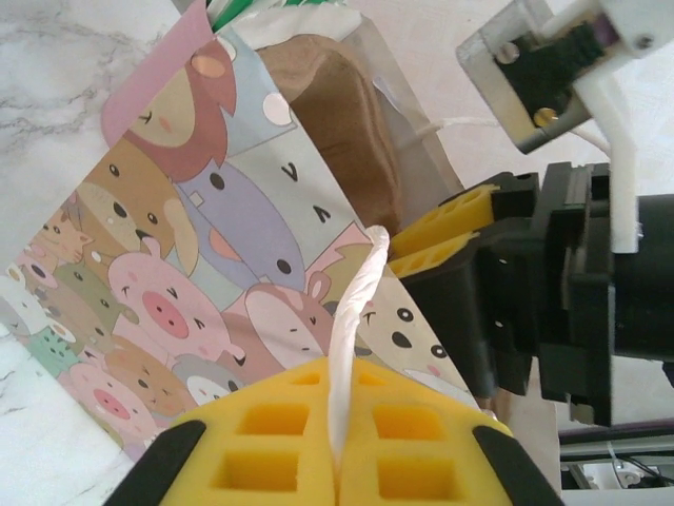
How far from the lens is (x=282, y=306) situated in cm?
16.0

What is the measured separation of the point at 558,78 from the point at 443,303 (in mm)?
73

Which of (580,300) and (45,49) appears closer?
(580,300)

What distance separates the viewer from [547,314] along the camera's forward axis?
126mm

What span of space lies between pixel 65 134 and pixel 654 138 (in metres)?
0.588

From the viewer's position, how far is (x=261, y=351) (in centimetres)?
18.1

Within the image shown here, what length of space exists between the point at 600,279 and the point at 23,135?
0.385 metres

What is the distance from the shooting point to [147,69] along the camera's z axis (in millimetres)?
332

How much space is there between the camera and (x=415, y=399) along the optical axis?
71 millimetres

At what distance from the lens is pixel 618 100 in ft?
0.355

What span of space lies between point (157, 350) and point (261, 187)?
0.131 metres

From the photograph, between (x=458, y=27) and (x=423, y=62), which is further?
(x=423, y=62)

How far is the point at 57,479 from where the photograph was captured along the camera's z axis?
0.850 ft

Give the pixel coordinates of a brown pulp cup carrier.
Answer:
(337, 117)

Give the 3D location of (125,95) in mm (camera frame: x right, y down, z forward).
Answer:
(-181, -134, 352)

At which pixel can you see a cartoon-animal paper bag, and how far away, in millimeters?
(191, 265), 171 millimeters

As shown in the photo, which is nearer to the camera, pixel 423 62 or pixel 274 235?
pixel 274 235

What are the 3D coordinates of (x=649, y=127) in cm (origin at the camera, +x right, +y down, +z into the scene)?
(34.4, -13.6, 44.8)

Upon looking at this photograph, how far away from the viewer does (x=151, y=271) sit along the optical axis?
184mm
